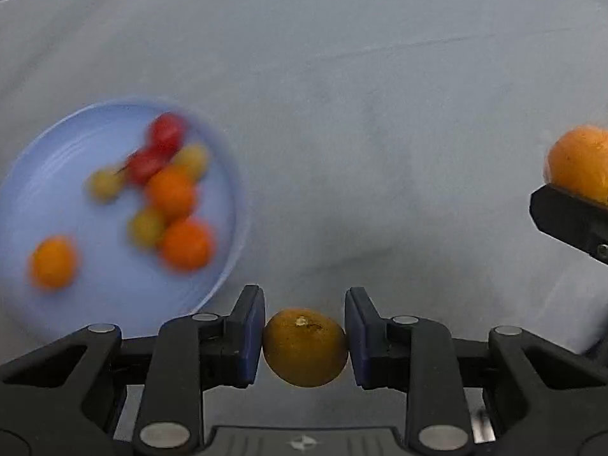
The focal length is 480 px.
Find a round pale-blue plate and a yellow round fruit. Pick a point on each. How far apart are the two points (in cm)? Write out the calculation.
Round pale-blue plate: pixel (123, 284), depth ≈ 30.1 cm
Yellow round fruit: pixel (145, 229), depth ≈ 30.3 cm
Offset in the image plane ≈ 4.2 cm
Depth offset = 30.3 - 30.1 = 0.2 cm
Total distance = √(offset in the image plane² + depth offset²) = √(4.2² + 0.2²) = 4.2 cm
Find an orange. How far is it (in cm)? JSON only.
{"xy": [587, 163], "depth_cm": 15.9}
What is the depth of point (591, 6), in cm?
45.7
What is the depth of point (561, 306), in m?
0.30
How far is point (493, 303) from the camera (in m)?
0.30
